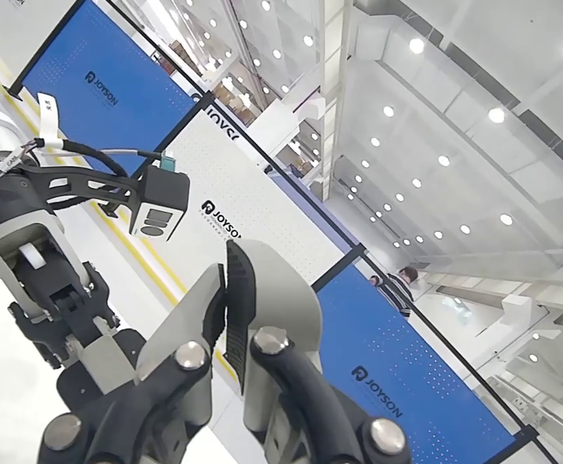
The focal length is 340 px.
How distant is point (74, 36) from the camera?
1.585 m

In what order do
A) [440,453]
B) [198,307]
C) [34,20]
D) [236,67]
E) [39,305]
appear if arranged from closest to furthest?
[198,307], [39,305], [440,453], [34,20], [236,67]

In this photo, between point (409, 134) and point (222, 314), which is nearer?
point (222, 314)

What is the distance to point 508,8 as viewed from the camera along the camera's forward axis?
2.576 meters

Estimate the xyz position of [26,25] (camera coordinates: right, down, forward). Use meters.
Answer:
(-1.305, -1.073, 1.567)

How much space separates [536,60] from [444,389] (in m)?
2.673

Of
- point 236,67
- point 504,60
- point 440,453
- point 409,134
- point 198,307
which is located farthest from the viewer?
point 236,67

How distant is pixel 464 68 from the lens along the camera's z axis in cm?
330.2

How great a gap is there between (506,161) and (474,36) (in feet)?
4.400

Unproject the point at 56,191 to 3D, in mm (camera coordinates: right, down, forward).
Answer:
(-165, -31, 233)

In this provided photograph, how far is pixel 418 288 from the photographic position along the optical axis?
5.528 metres

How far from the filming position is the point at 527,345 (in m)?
4.619

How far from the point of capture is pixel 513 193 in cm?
389.3

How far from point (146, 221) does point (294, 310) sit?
0.642ft

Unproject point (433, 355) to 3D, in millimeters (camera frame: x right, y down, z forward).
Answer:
(596, 484, 1410)

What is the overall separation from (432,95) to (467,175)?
3.688 feet

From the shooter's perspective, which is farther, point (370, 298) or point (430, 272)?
point (430, 272)

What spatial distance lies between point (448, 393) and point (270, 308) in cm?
157.7

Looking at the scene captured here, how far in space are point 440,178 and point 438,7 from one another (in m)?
2.204

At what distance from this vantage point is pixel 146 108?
1642 mm

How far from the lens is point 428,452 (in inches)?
55.13

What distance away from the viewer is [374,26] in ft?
11.607

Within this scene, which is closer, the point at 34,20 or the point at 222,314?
the point at 222,314
